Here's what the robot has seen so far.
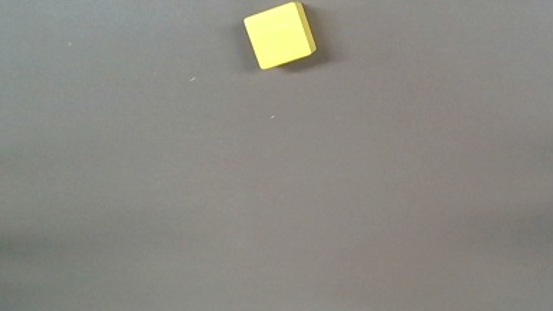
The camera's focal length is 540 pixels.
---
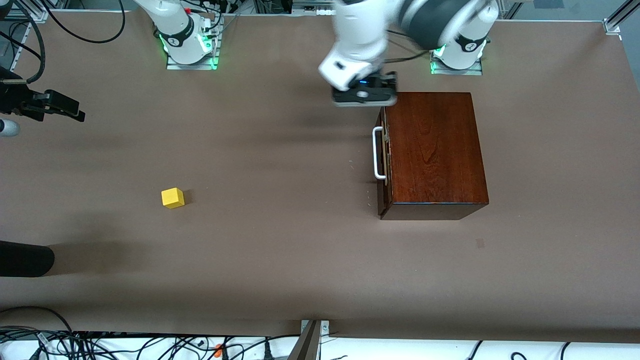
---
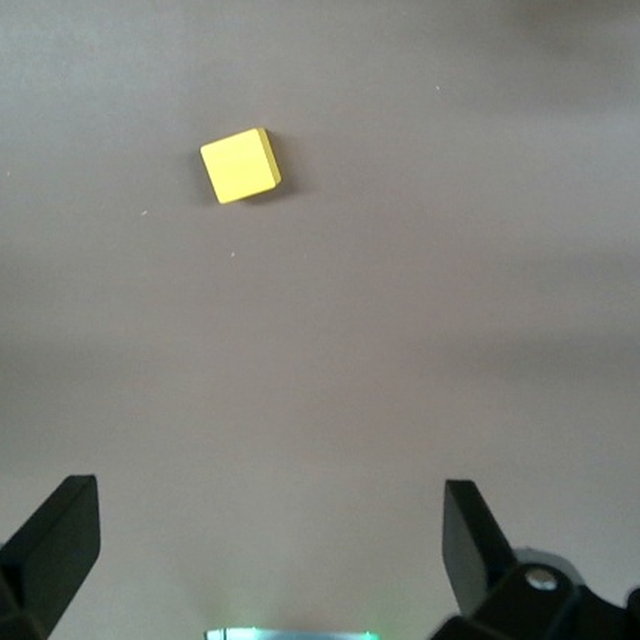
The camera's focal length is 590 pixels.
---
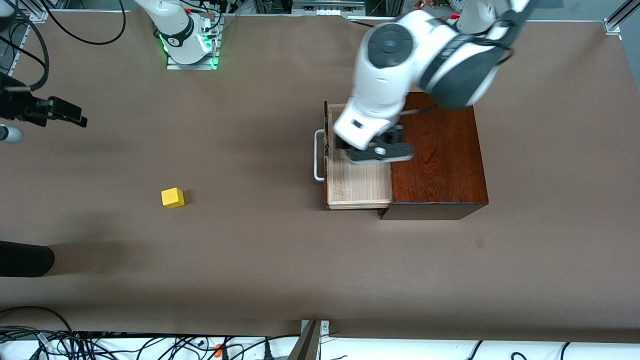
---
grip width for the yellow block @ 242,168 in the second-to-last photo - 5.6 cm
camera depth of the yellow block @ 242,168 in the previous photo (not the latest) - 48.2 cm
